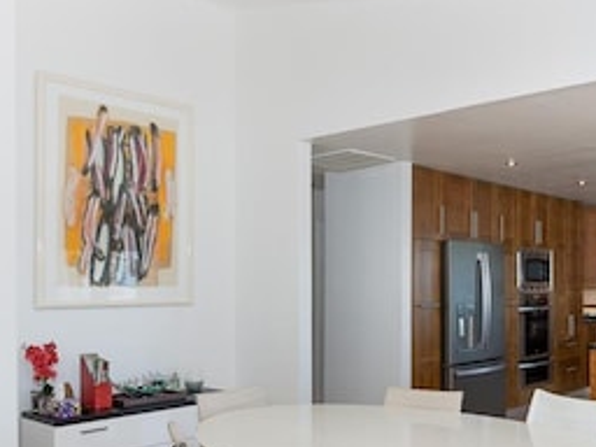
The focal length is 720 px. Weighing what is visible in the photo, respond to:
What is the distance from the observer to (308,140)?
504 cm

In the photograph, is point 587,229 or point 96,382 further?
point 587,229

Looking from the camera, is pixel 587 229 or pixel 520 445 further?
pixel 587 229

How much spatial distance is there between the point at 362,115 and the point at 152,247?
159cm

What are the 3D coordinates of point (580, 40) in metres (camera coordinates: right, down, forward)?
(1.42, -0.92, 3.51)

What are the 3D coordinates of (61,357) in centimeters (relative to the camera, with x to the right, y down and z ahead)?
(-134, 80, 451)

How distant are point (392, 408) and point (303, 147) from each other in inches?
84.7

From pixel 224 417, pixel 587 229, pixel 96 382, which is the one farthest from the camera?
pixel 587 229

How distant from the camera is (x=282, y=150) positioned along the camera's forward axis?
513 cm

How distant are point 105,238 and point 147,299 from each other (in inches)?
18.2

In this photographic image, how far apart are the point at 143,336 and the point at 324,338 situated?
75.8 inches

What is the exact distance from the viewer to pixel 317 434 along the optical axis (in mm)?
2971

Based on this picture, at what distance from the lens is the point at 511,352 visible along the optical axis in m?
6.77

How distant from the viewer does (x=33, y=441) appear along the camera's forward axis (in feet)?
13.6

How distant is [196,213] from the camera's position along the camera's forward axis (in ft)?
17.0

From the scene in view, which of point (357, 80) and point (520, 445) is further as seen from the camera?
point (357, 80)

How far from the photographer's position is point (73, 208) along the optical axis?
4603 mm

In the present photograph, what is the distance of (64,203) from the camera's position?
457 centimetres

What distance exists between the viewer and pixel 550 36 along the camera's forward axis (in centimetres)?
364

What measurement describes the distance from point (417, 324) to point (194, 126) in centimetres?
231

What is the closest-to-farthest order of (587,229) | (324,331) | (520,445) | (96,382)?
(520,445), (96,382), (324,331), (587,229)

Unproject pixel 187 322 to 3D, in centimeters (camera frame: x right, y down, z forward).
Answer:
(-72, 68, 510)

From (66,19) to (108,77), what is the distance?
1.26 ft
